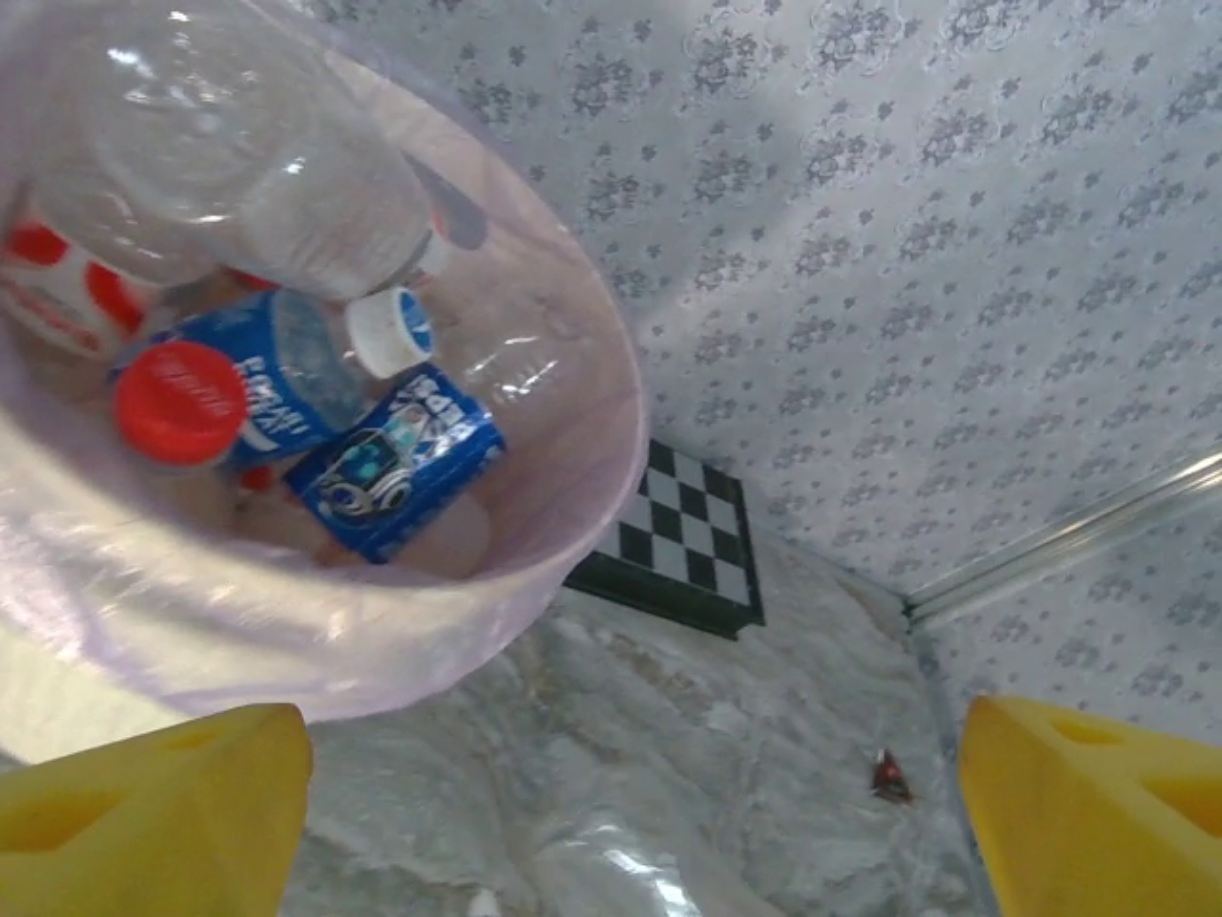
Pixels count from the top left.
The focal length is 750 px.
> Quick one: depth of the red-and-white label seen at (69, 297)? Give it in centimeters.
28.3 centimeters
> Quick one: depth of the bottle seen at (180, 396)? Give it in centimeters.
18.8 centimeters
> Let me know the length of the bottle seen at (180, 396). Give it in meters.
0.043 meters
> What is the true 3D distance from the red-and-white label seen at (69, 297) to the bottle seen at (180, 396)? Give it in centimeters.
14.5 centimeters
